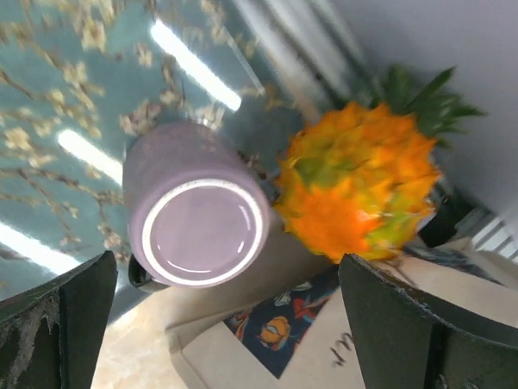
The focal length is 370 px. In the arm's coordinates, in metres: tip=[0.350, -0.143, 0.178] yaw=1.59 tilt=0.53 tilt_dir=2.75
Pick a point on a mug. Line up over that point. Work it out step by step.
Mug: pixel (196, 202)
Going straight down, the gripper lands at: (203, 203)
Error right in the image ≈ -0.004 m
Error up in the image ≈ 0.001 m
Image right, in the arm's axes = (cos(yaw), sin(yaw)) = (cos(1.59), sin(1.59)) = (-0.019, 1.000)
Image up, in the arm's axes = (-sin(yaw), cos(yaw)) = (-1.000, -0.019)
Move = error right × image right + error up × image up = -0.004 × (-0.019, 1.000) + 0.001 × (-1.000, -0.019) = (-0.001, -0.004) m
Goal = tip + move = (0.350, -0.143) + (-0.001, -0.004) = (0.349, -0.147) m
Length of the move = √((-0.001)² + (-0.004)²) = 0.004 m
Already lined up (within 0.02 m)? 0.004 < 0.02, so yes
